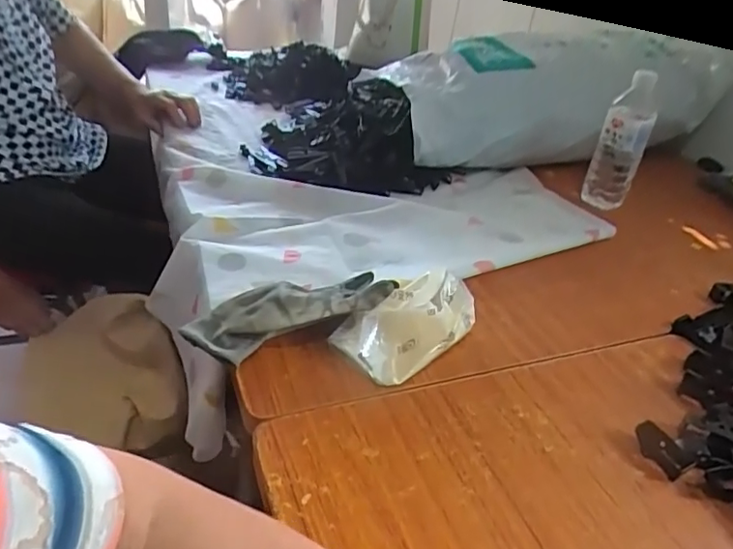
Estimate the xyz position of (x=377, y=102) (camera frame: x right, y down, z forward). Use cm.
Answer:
(1.9, -29.3, 96.9)

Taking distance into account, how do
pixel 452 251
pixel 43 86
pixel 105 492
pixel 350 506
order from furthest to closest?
pixel 43 86
pixel 452 251
pixel 350 506
pixel 105 492

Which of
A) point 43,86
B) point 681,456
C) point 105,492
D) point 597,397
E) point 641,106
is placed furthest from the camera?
point 43,86

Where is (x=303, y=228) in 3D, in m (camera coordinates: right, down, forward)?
(-0.084, -0.061, 0.751)

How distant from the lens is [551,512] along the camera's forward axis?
0.45 metres

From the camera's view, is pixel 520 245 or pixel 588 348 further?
pixel 520 245

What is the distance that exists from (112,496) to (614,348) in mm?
536

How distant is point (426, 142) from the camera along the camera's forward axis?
0.90 meters

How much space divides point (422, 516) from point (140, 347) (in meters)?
0.59

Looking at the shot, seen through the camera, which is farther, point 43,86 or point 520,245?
point 43,86

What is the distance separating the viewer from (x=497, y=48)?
3.240ft

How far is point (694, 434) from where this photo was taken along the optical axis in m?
0.52

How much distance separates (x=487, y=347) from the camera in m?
0.60

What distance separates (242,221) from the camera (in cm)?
74.6

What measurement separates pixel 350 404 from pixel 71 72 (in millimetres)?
975

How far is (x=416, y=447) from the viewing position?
1.608 ft

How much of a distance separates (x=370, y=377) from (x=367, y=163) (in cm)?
40.5

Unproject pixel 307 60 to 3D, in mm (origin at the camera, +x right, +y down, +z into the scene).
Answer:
(-129, -472, 1248)

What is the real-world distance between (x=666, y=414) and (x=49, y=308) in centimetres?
99.0

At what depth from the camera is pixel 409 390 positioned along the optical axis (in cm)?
54.0

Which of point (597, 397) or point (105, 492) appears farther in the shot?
point (597, 397)

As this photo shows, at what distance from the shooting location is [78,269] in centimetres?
100.7

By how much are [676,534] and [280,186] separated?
629 millimetres
